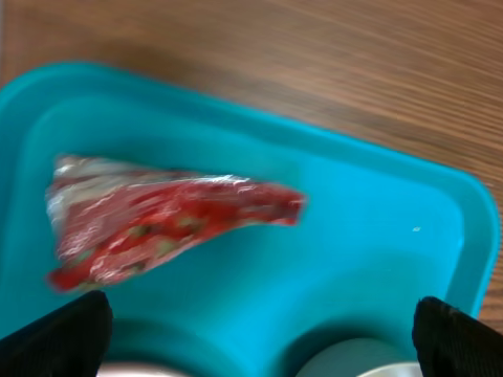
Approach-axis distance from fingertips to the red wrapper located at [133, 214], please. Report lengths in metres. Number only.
0.074
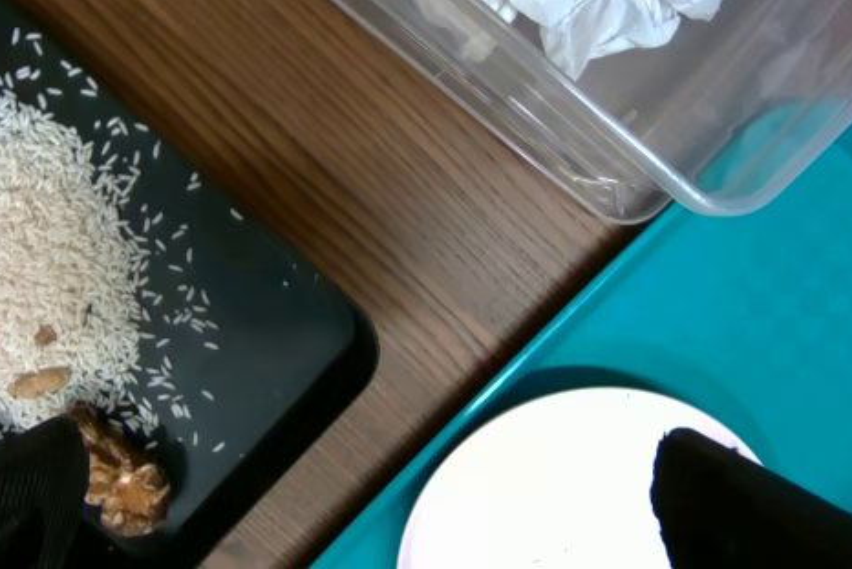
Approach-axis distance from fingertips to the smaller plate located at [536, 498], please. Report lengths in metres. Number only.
0.133
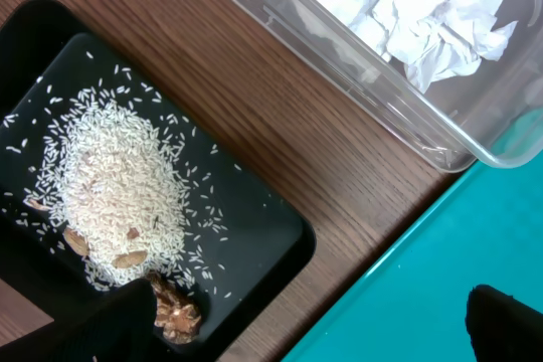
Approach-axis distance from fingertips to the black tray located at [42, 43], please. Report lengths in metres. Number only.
0.201
